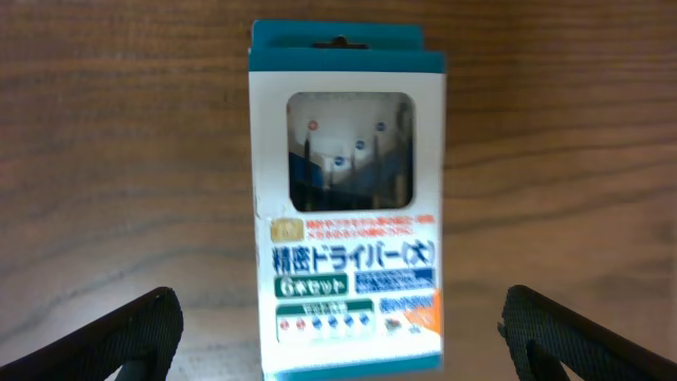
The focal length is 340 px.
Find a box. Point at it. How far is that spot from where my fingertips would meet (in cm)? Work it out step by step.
Where the fingertips would meet: pixel (334, 315), depth ≈ 9.5 cm
Box: pixel (346, 78), depth ≈ 12.5 cm
Ahead = object depth - fingertip depth = 12.5 - 9.5 = 3.0 cm
Right of the fingertips ≈ 0.4 cm
Down from the fingertips ≈ -7.5 cm
Straight-line distance = sqrt(ahead^2 + right^2 + down^2) = sqrt(3.0^2 + 0.4^2 + (-7.5)^2) = 8.1 cm
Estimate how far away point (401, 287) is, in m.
0.136
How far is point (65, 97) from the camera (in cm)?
13.5
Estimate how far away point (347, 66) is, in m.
0.125
